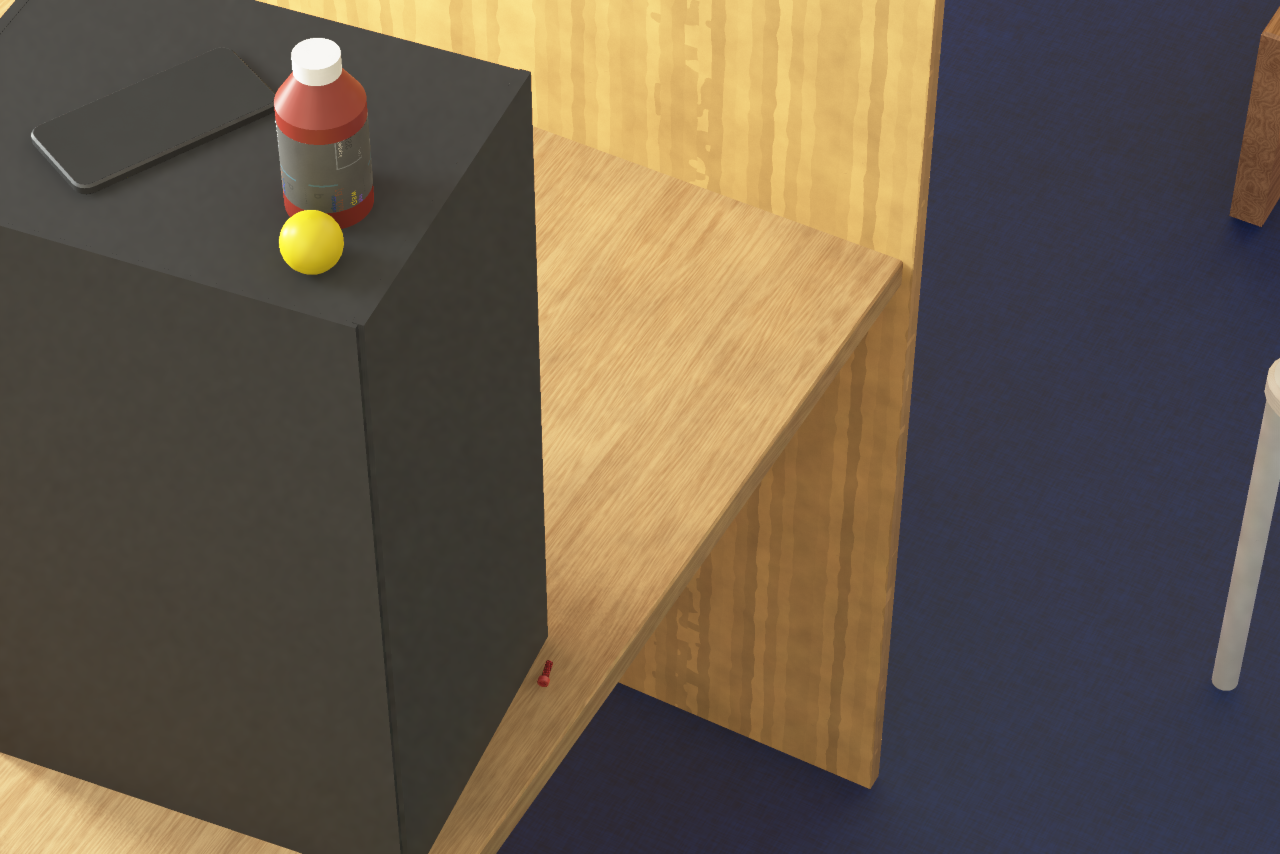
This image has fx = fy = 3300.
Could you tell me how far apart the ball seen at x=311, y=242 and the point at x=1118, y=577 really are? Around 1.79 m.
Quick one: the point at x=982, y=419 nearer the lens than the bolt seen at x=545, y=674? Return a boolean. False
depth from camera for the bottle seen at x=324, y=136 It's roughly 2.02 m from the lens.
